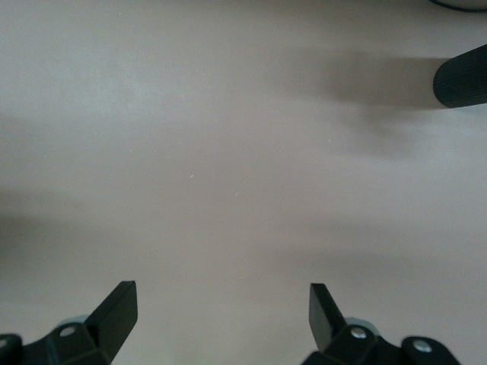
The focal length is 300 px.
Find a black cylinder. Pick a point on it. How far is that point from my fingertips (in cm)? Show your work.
Where the fingertips would meet: at (226, 290), depth ~ 16.4 cm
Black cylinder: at (460, 76), depth ~ 49.5 cm
Forward = object depth - fingertip depth = 49.5 - 16.4 = 33.1 cm
Right of the fingertips ~ 37.7 cm
Down from the fingertips ~ -24.2 cm
Straight-line distance = sqrt(forward**2 + right**2 + down**2) = sqrt(33.1**2 + 37.7**2 + (-24.2)**2) = 55.7 cm
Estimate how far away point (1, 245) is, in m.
0.61
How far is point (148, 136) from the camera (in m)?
0.58
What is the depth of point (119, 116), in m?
0.57
